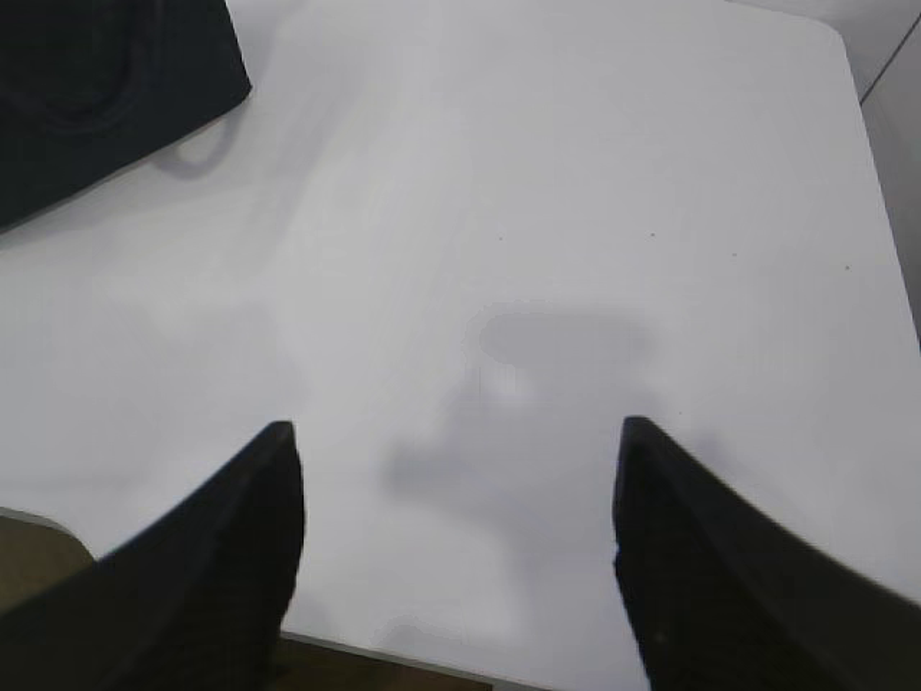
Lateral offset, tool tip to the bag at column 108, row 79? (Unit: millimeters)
About 171 millimeters to the left, I think.
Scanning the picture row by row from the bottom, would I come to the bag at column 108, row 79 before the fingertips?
No.
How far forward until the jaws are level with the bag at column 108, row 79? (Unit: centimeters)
The bag at column 108, row 79: 28.4 centimeters.
